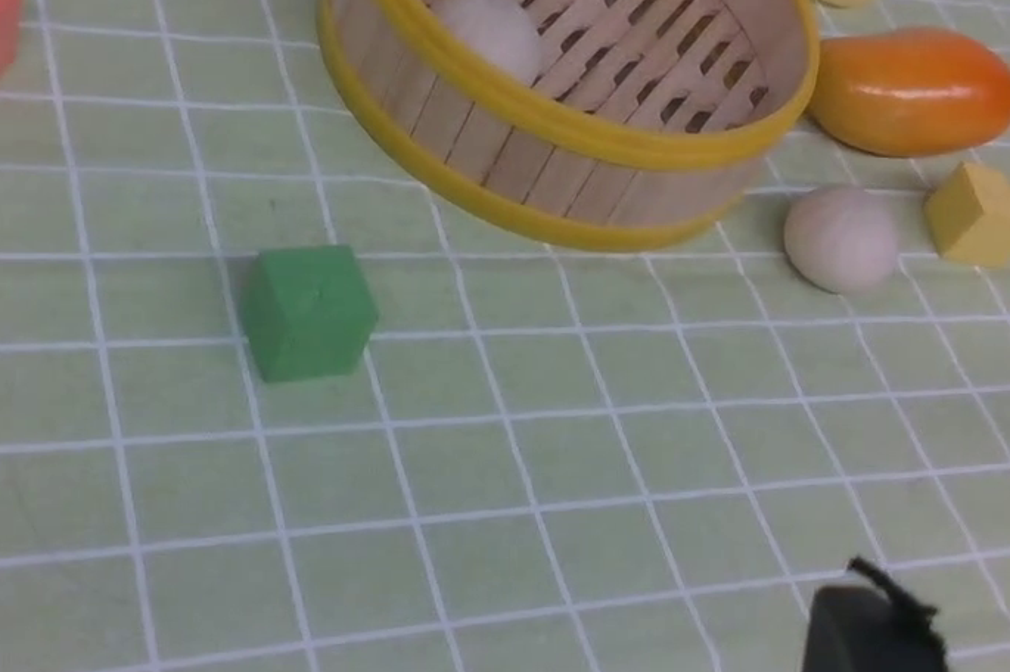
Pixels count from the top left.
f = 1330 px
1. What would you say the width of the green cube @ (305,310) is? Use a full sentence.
To grasp the green cube @ (305,310), the gripper must open about 5.1 centimetres.
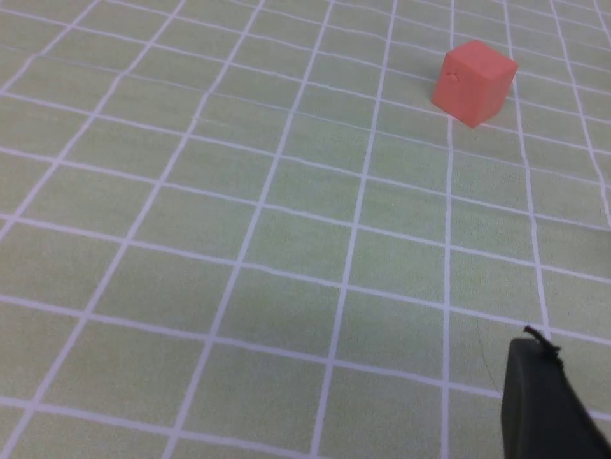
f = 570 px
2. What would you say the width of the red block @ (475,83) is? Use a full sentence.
To grasp the red block @ (475,83), the gripper must open about 4.9 centimetres.
